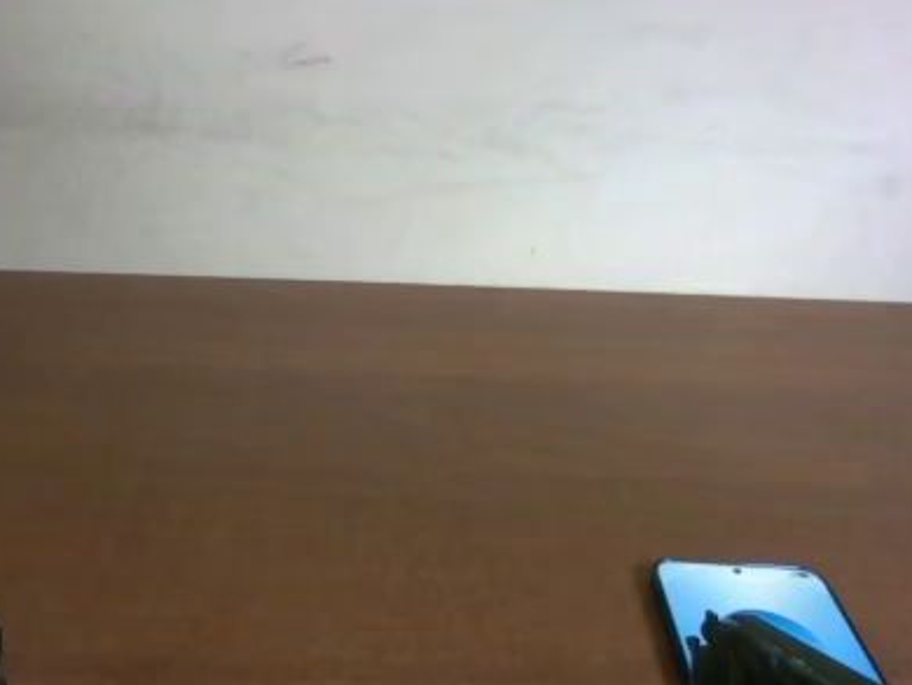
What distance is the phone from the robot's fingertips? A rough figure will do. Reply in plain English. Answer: 30 centimetres.
